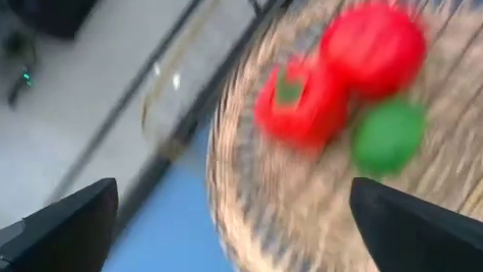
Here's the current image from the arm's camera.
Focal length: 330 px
<question>Looking at the picture, is the green fruit at pixel column 388, row 136 down or up from the basket at pixel column 293, row 246? Just say which.</question>
<answer>up</answer>
<question>Relative to the green fruit at pixel column 388, row 136, tell me if the basket at pixel column 293, row 246 is right or left in the image.</question>
<answer>left</answer>
<question>Is the red pepper-like fruit at pixel column 372, row 45 less broad than 180mm? (yes/no)</question>
<answer>yes</answer>
